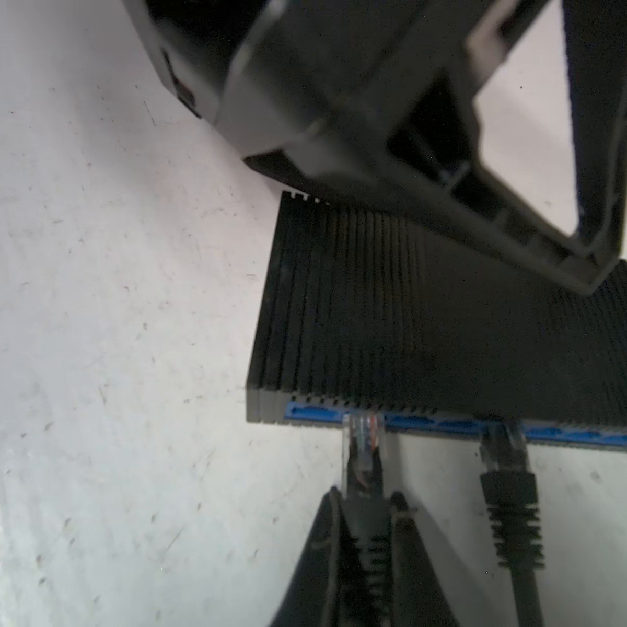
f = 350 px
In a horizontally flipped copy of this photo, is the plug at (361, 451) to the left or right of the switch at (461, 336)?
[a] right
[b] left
[a] right
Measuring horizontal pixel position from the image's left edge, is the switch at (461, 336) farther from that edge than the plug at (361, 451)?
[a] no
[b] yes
[b] yes
